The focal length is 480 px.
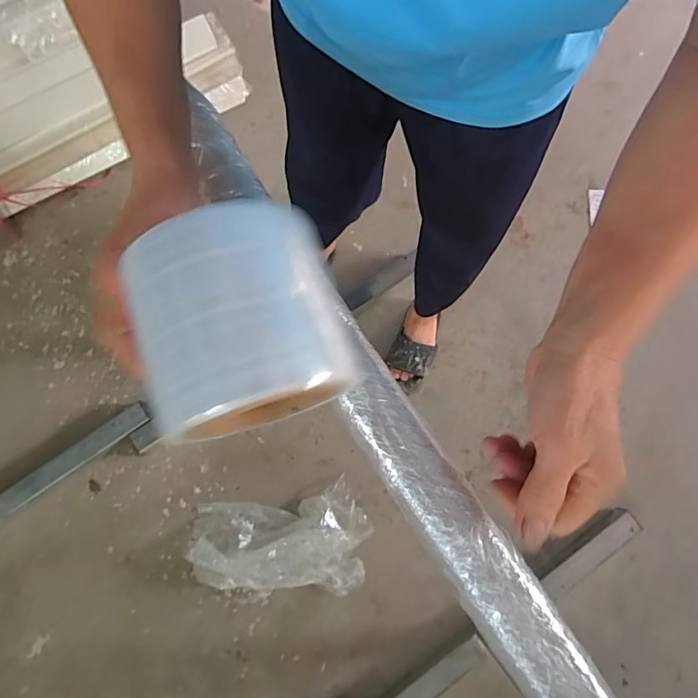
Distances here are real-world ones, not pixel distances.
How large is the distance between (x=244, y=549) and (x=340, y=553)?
19.7cm

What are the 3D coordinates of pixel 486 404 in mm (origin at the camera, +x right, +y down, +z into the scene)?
(321, 129, 1117)

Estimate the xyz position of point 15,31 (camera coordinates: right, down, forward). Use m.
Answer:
(-0.675, -0.643, 0.971)

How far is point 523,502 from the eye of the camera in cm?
27.0

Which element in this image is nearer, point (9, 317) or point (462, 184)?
point (462, 184)

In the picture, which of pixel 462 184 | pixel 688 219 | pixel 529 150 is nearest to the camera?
pixel 688 219

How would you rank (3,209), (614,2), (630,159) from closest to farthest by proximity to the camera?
(614,2) < (630,159) < (3,209)

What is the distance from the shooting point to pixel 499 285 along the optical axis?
1.20 meters

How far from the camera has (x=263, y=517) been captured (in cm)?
102.3

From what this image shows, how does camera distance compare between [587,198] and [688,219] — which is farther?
[587,198]

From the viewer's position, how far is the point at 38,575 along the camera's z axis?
1001 millimetres

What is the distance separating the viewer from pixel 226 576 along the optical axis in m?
0.94

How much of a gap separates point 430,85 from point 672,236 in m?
0.29

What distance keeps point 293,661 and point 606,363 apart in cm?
94.3

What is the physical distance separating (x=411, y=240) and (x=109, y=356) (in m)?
0.80

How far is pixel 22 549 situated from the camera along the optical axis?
1020 mm

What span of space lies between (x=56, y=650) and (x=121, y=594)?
145 mm

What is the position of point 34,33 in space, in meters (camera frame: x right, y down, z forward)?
(-0.643, -0.646, 0.982)

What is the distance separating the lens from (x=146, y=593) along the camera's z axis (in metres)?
1.00

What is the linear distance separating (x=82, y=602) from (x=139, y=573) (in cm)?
11.9

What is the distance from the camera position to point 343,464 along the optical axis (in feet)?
3.52

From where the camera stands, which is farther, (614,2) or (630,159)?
(630,159)

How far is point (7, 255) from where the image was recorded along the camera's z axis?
1.19m
